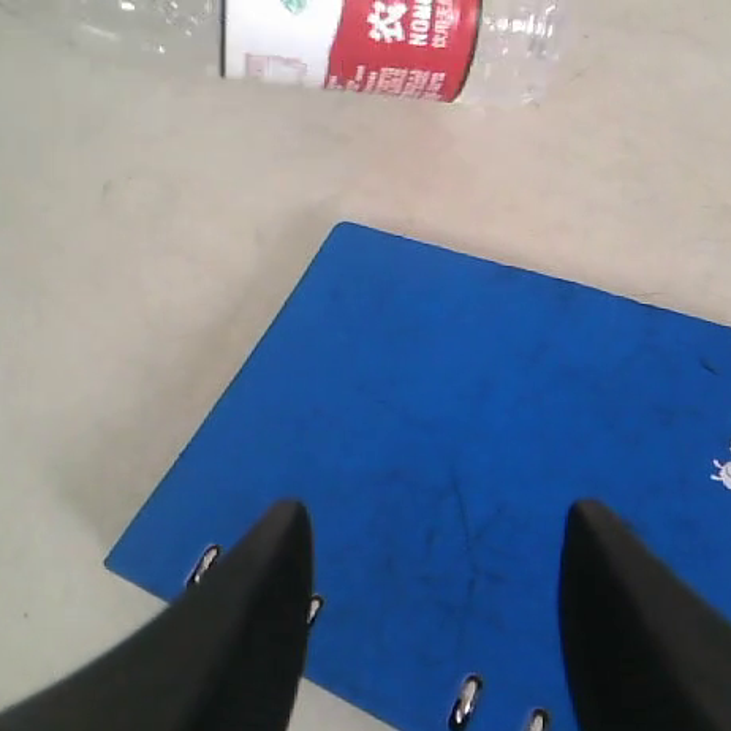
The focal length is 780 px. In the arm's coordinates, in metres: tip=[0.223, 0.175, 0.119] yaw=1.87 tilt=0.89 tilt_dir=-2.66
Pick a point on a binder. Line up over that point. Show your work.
Binder: at (432, 394)
Going straight down, the gripper lands at: (517, 656)
Error right in the picture: about -0.026 m
Error up in the picture: about 0.083 m
Picture right, in the arm's axes = (cos(yaw), sin(yaw)) = (cos(1.87), sin(1.87)) = (-0.295, 0.956)
Picture up, in the arm's axes = (-sin(yaw), cos(yaw)) = (-0.956, -0.295)
Move = error right * picture right + error up * picture up = -0.026 * (-0.295, 0.956) + 0.083 * (-0.956, -0.295) = (-0.072, -0.049) m
New position = tip + move = (0.223, 0.175) + (-0.072, -0.049) = (0.151, 0.126) m
Length of the move = sqrt((-0.072)^2 + (-0.049)^2) = 0.087 m
Lined up to begin with (within 0.02 m)? 0.087 >= 0.02, so no
